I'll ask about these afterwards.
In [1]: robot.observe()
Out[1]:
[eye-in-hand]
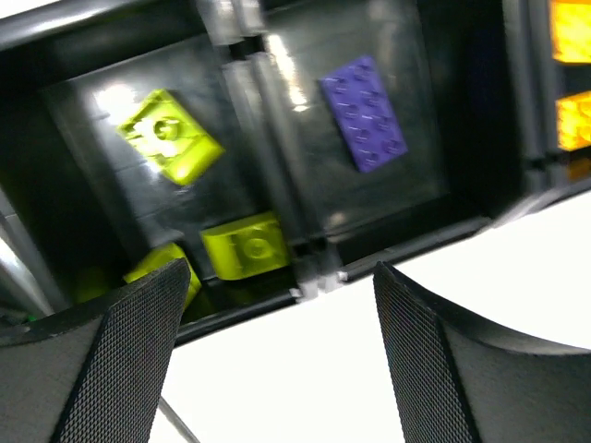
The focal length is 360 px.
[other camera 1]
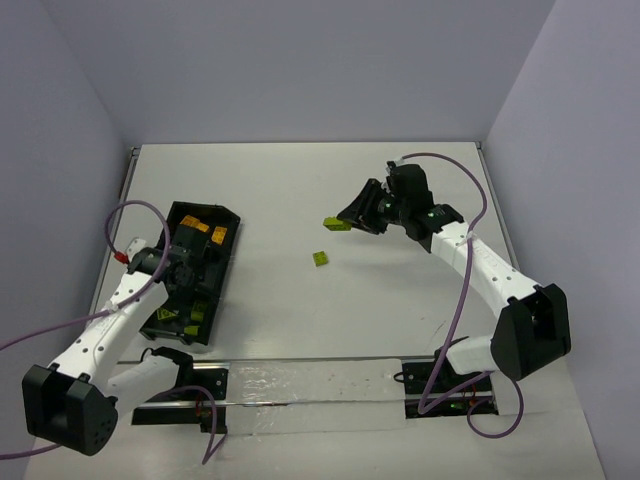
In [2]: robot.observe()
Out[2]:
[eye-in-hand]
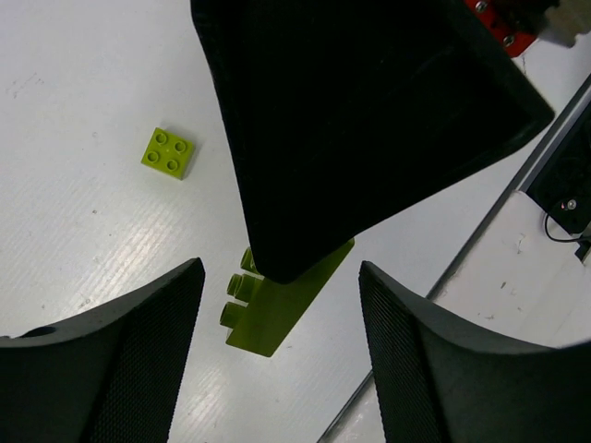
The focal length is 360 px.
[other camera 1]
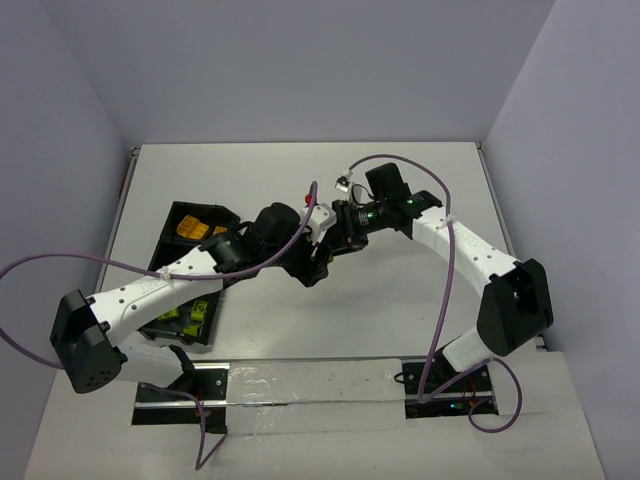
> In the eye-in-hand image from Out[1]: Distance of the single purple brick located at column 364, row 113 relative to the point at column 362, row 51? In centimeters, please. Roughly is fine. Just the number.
4
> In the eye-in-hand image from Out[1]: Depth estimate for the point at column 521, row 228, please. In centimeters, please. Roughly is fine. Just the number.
27
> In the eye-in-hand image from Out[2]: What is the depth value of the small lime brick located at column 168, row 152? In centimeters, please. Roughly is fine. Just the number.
29
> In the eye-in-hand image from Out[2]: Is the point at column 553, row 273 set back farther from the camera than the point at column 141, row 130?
Yes
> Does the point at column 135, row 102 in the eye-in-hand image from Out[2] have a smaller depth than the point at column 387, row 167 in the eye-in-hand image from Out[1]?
No
